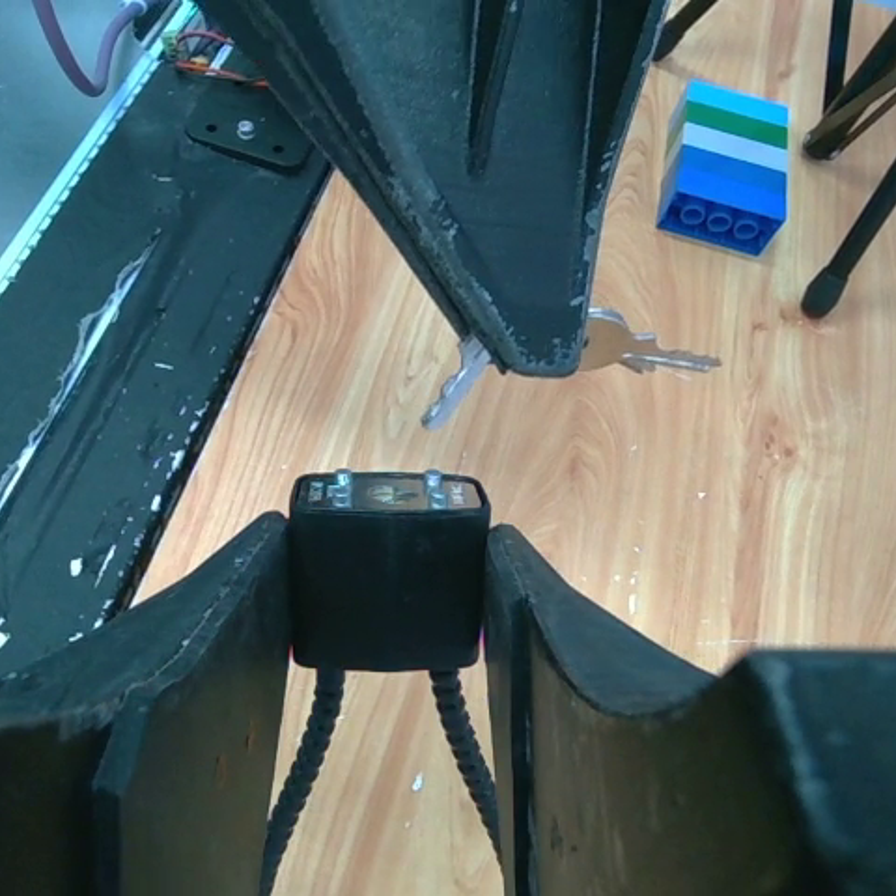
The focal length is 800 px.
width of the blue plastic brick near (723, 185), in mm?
About 70 millimetres.

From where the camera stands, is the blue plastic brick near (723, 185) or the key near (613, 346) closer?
The key.

